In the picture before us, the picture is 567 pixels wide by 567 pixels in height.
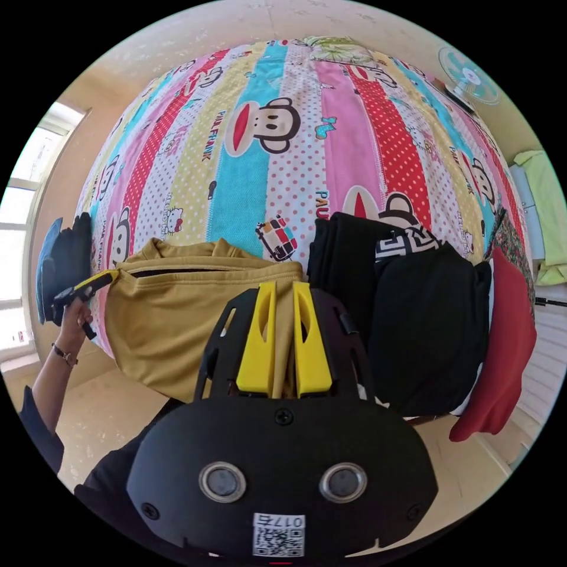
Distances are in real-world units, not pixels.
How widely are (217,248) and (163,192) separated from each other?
0.687 feet

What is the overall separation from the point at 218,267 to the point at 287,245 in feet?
0.353

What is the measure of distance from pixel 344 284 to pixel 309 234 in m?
0.099

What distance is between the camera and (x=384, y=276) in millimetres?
178

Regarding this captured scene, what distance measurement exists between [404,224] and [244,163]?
293 mm

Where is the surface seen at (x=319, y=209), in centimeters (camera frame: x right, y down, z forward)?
(5.4, -12.5, 23.7)

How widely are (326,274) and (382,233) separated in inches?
3.66

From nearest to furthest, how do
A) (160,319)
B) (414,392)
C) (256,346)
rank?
(256,346)
(414,392)
(160,319)

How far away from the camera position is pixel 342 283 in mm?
190

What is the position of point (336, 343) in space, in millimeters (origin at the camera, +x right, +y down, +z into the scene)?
(25, 25, 75)

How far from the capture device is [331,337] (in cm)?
7.8

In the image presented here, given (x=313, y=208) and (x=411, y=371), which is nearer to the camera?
(x=411, y=371)

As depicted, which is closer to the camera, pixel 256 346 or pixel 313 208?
pixel 256 346

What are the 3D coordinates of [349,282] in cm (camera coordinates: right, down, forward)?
(7.8, -0.9, 19.0)

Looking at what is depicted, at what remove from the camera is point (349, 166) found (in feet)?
0.733

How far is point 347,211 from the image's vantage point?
0.754 ft

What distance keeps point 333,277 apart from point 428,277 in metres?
0.124

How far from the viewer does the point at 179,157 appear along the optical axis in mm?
248

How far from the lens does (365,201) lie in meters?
0.224

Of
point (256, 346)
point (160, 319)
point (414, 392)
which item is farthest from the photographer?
point (160, 319)

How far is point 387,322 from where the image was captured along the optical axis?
0.178m

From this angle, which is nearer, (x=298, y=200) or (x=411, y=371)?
(x=411, y=371)

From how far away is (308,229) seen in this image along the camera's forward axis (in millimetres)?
241
